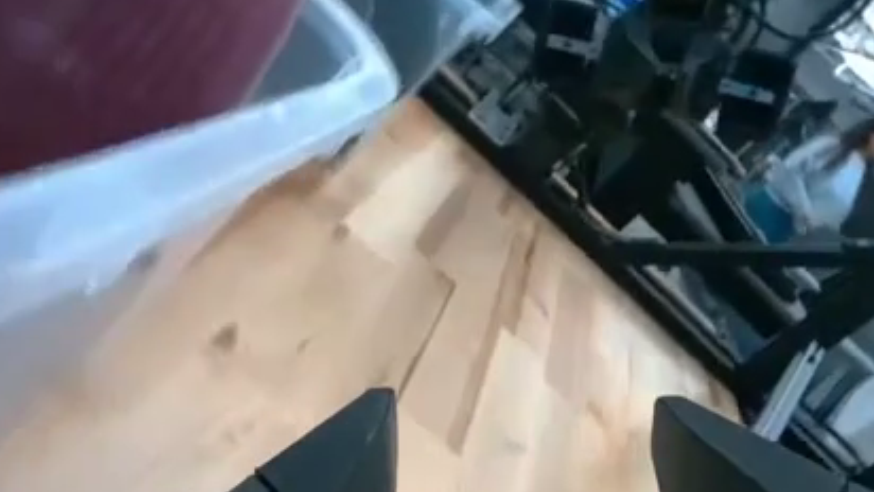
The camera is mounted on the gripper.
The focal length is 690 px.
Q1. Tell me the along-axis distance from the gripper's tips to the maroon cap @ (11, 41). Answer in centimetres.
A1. 8.2

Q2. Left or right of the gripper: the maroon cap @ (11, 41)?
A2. left

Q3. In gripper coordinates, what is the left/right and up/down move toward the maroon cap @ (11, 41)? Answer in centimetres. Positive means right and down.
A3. -12.4, -5.9

